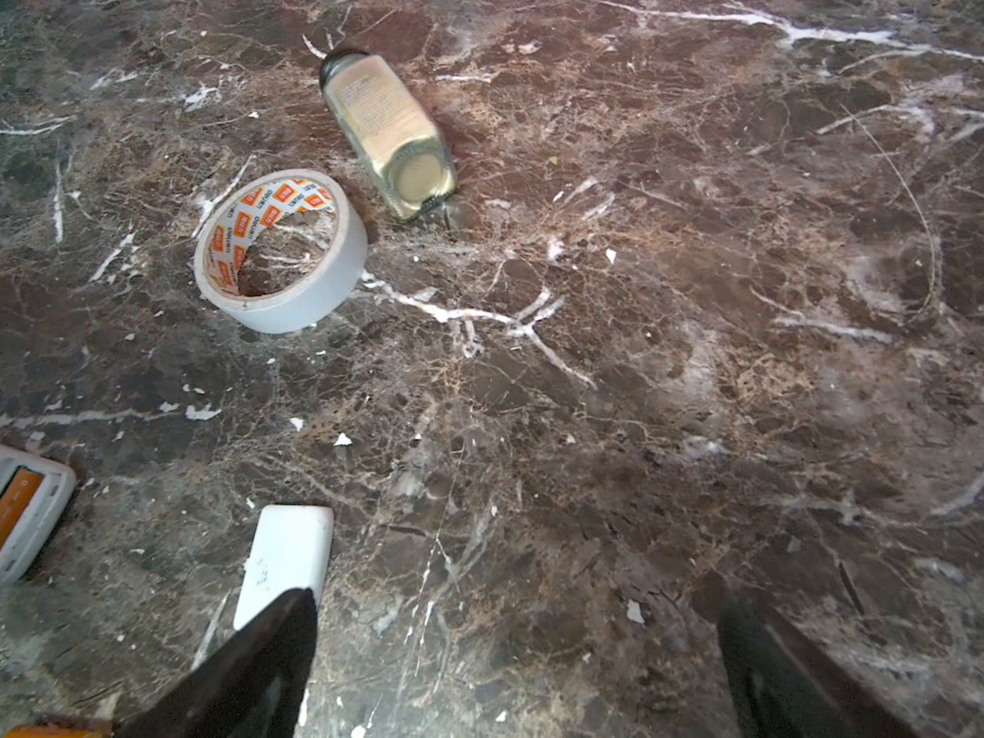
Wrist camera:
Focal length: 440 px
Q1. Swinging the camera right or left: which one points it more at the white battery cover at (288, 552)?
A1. left

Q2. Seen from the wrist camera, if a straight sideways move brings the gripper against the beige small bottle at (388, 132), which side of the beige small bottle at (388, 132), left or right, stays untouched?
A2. left

